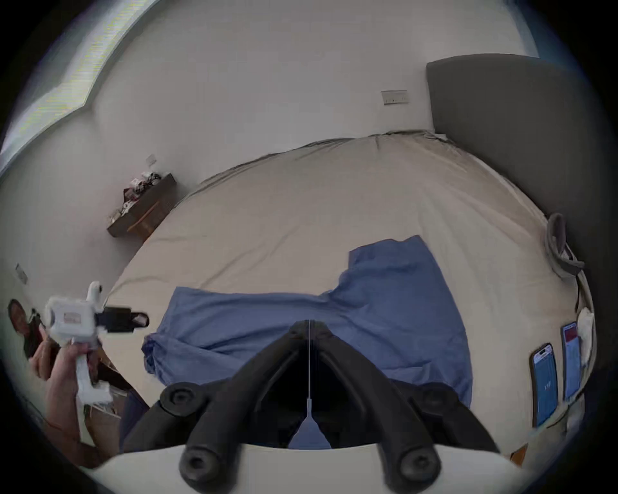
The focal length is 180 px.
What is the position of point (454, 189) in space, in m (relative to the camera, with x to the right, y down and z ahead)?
(0.454, -0.181, 0.435)

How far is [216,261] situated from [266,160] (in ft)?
3.093

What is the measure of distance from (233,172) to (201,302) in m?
1.112

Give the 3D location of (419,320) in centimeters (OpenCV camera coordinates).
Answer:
(17.8, 11.7, 24.4)

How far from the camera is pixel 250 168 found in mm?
1145

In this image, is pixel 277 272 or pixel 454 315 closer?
pixel 454 315

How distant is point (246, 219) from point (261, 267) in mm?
274

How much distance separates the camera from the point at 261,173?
3.187 ft

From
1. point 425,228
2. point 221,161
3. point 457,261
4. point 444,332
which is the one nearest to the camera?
point 444,332

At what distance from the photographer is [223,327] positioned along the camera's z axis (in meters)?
0.334

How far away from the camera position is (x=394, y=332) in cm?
24.5

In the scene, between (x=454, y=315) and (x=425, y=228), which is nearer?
(x=454, y=315)

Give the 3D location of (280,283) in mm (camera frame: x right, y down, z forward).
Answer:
(-60, 76, 379)

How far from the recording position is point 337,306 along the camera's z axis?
30.7cm

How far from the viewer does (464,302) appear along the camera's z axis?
0.762ft

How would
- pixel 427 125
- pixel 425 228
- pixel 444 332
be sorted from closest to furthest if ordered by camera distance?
pixel 444 332 < pixel 425 228 < pixel 427 125

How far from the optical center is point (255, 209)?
2.163 feet

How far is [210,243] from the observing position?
58.5cm

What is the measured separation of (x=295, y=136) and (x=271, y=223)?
917 millimetres

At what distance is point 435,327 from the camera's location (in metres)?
0.227

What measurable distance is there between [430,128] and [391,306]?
133.4 centimetres

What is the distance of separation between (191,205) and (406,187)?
117.6 cm

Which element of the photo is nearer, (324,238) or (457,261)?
(457,261)
